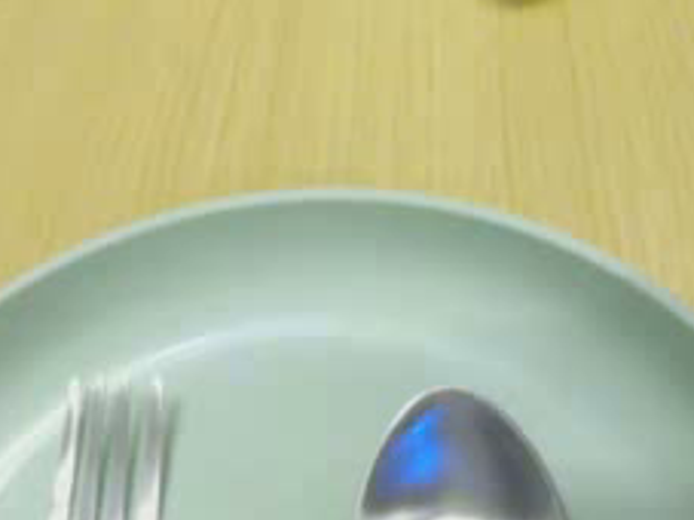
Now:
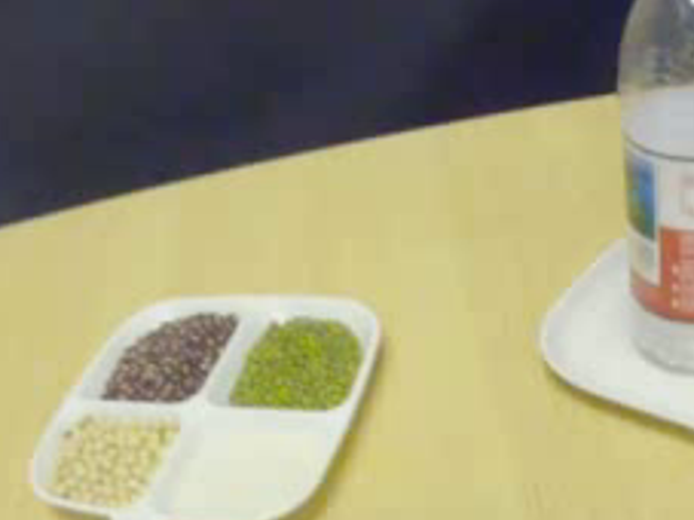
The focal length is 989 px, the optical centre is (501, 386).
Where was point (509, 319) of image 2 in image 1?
out of view
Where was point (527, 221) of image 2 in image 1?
out of view
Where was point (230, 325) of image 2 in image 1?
out of view
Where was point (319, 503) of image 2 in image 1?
out of view
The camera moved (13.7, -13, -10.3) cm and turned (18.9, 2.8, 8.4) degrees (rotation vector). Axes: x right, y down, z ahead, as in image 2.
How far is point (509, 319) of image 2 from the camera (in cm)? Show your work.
In image 1: out of view, so can't triangulate
Depth by eye: about 50.5 cm
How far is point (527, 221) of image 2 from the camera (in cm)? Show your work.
In image 1: out of view, so can't triangulate
Depth by eye: about 57.7 cm
